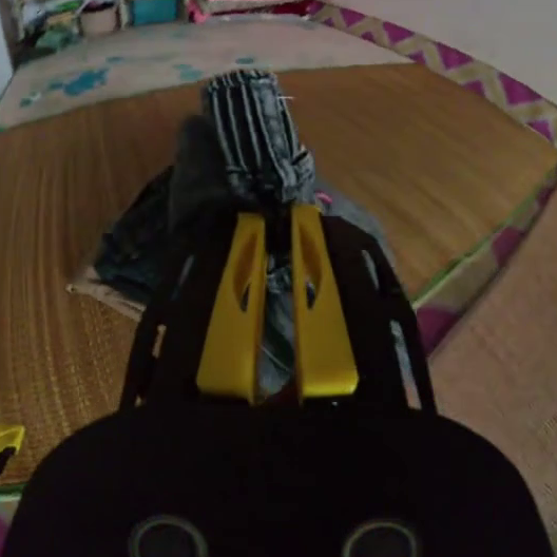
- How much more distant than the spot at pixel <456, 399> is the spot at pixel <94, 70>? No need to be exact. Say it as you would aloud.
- five hundred fifty-three millimetres
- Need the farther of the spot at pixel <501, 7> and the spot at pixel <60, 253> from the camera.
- the spot at pixel <501, 7>
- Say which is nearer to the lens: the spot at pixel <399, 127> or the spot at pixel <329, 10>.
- the spot at pixel <399, 127>
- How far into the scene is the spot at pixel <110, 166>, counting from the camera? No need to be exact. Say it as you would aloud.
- six hundred twenty-nine millimetres
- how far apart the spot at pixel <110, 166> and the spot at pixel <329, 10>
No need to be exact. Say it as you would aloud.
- two thousand three hundred twenty millimetres
